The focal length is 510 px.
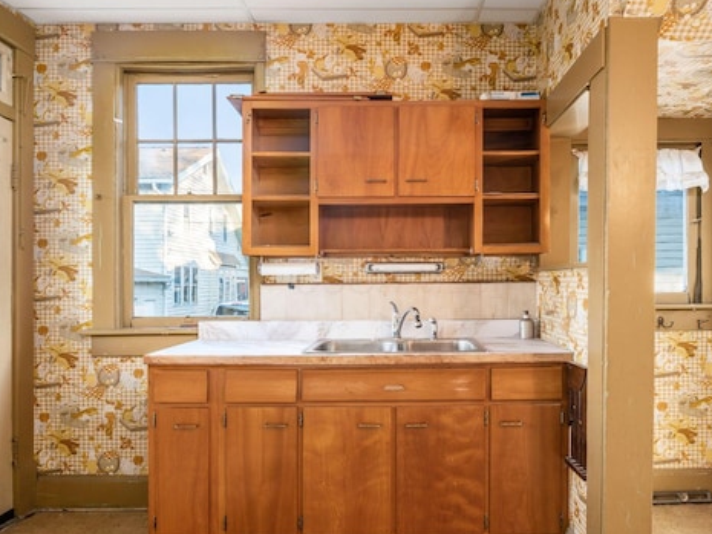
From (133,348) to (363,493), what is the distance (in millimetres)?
1640

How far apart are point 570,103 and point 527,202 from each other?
2.38ft

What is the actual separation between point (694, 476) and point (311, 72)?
11.0ft

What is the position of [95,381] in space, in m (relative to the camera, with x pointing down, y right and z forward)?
(0.68, -1.53, 3.14)

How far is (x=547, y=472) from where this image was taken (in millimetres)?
2332

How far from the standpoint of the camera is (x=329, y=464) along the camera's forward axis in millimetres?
2389

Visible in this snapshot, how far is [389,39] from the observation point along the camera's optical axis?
3.10 metres

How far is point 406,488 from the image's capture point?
7.76ft

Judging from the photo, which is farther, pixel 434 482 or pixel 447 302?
pixel 447 302

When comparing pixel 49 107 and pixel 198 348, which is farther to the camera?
pixel 49 107

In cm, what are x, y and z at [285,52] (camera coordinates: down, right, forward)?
(-128, -41, 314)

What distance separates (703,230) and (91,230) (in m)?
3.70

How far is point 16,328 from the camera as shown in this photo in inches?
119

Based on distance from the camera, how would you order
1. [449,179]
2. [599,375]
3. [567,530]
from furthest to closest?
[449,179] > [567,530] > [599,375]

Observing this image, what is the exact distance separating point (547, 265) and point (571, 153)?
674 mm

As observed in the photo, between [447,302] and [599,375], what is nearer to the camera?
[599,375]

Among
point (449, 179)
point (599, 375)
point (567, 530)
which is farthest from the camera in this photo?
point (449, 179)

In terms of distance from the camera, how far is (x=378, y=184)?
278cm

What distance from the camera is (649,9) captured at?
187 centimetres

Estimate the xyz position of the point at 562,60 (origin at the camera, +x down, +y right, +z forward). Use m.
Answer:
(-1.03, 1.03, 2.51)

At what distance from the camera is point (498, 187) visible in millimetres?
2987

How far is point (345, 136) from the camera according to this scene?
279 cm

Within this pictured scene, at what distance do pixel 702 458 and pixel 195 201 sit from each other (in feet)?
11.3
